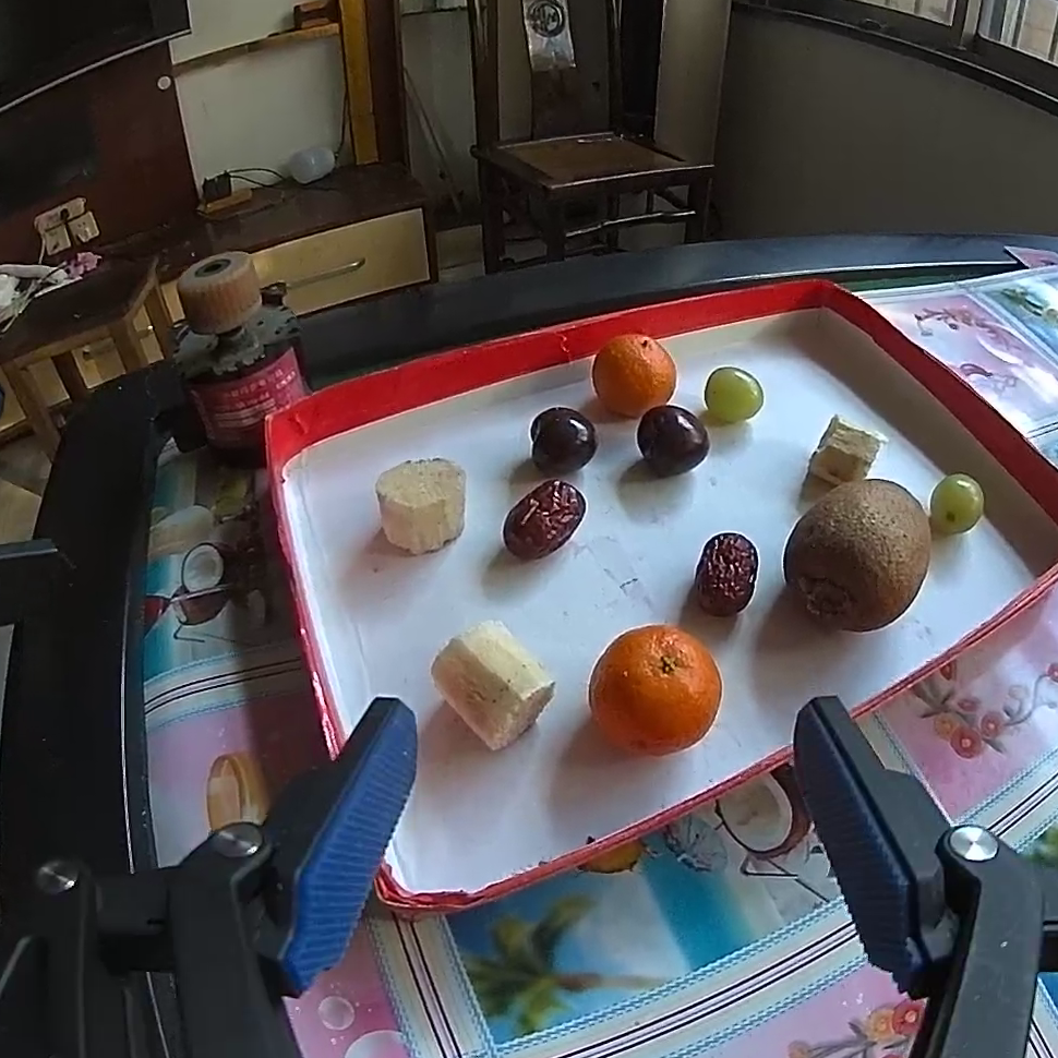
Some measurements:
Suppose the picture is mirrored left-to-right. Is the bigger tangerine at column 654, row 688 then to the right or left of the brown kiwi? Right
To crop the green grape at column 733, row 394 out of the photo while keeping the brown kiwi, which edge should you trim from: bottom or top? Top
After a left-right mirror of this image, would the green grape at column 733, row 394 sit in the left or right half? Left
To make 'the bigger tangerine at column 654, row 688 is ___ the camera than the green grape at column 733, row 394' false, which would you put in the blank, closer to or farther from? Farther from
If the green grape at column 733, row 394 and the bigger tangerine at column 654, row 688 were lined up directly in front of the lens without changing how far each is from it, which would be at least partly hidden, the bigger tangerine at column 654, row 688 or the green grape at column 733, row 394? The green grape
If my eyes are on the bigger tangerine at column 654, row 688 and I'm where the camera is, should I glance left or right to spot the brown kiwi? Right
